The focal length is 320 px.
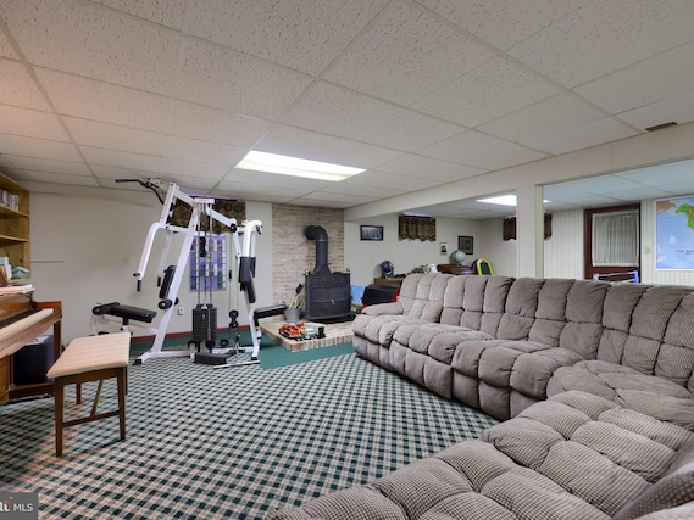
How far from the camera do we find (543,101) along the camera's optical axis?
2038mm

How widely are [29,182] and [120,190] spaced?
3.03ft

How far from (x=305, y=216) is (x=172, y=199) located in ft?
8.61

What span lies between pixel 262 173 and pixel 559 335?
3.26 meters

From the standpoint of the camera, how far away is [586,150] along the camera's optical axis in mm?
2932

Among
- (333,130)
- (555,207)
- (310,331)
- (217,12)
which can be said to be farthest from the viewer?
(555,207)

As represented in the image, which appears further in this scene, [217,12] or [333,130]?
[333,130]

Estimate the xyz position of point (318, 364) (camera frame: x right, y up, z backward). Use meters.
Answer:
(-0.32, -1.17, -3.57)

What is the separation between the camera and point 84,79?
66.4 inches

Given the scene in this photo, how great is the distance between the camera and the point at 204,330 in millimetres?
3917

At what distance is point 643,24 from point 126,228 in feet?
17.9

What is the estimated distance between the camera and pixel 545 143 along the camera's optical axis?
2.78 metres

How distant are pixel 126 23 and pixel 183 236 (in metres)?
4.00

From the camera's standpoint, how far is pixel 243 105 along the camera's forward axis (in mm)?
2001

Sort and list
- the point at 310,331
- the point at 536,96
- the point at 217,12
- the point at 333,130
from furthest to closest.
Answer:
the point at 310,331
the point at 333,130
the point at 536,96
the point at 217,12

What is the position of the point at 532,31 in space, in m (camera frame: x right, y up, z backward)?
(0.80, 0.99, -1.38)

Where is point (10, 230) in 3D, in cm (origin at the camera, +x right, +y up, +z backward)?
(-414, 36, -389)

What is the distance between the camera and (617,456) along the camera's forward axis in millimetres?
1170

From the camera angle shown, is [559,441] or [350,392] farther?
[350,392]

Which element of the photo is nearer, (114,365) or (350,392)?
(114,365)

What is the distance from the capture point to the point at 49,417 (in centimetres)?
243

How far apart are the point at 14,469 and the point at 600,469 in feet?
9.48

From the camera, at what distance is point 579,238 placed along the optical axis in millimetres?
6527
